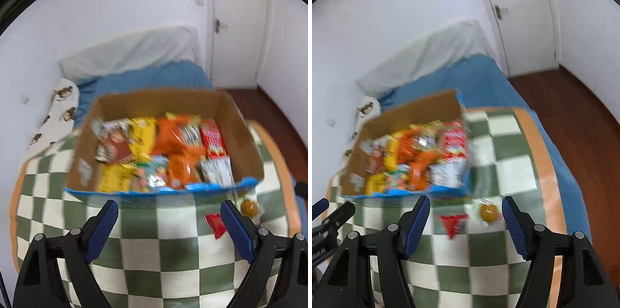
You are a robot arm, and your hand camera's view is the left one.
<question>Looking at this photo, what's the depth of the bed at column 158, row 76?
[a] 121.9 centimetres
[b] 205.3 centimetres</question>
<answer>[a]</answer>
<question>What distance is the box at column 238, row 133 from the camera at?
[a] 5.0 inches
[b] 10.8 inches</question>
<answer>[b]</answer>
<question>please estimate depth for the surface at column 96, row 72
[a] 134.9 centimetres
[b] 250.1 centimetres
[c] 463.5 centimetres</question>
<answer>[a]</answer>
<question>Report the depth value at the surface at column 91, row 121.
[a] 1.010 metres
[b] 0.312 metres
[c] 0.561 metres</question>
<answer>[b]</answer>
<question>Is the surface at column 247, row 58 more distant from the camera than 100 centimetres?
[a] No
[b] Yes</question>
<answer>[b]</answer>
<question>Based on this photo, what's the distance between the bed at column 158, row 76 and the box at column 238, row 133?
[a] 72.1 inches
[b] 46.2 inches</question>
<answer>[b]</answer>
